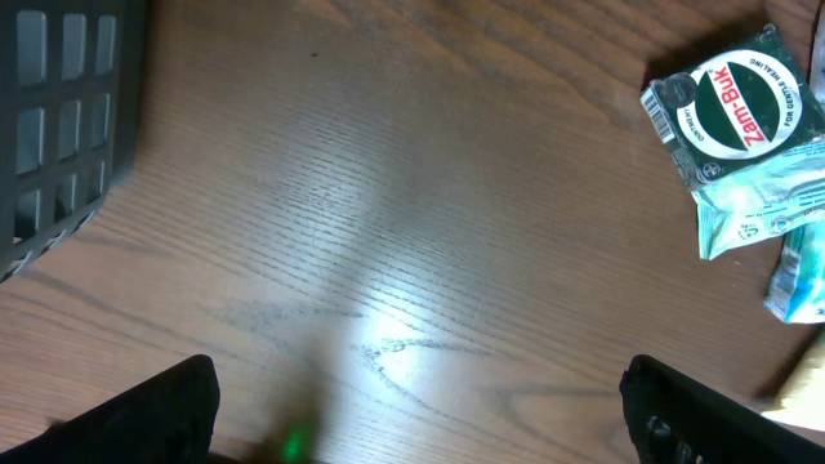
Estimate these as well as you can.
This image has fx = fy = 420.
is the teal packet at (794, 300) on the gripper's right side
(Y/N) Y.
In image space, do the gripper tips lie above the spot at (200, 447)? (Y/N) Y.
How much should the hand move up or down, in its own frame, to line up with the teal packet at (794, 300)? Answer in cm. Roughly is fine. 8 down
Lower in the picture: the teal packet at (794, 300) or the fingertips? The fingertips.
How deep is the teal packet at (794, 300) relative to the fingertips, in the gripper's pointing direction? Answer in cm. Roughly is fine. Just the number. 15
